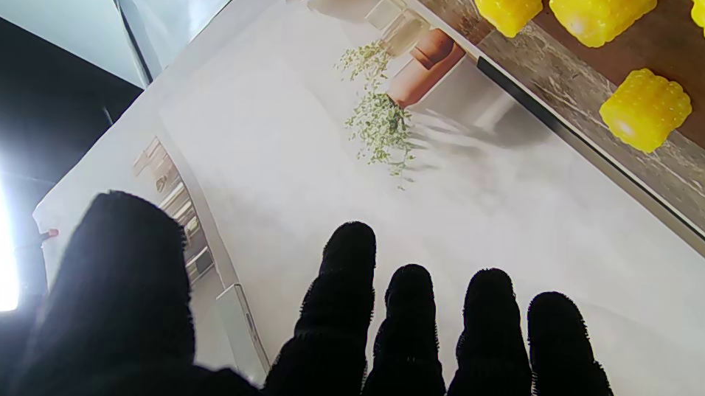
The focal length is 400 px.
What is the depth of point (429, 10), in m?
0.680
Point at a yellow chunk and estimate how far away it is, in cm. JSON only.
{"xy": [645, 110], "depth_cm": 25.1}
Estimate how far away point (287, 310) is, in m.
0.789
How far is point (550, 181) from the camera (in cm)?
61.5
